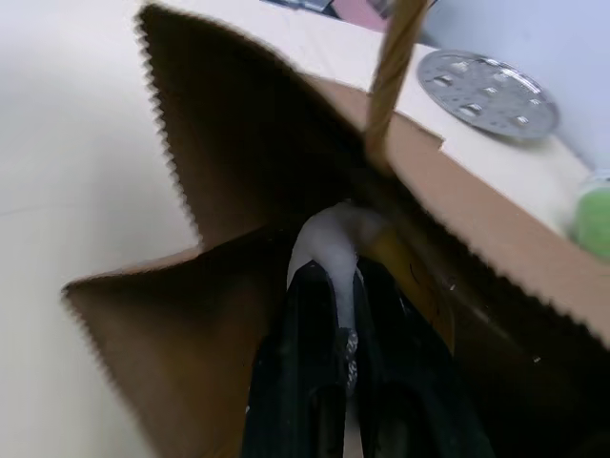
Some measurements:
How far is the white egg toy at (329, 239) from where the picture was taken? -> 0.088 m
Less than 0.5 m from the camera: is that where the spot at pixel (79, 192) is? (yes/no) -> yes
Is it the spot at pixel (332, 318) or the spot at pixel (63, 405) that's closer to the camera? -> the spot at pixel (332, 318)
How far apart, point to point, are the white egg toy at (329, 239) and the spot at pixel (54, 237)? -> 0.169 m
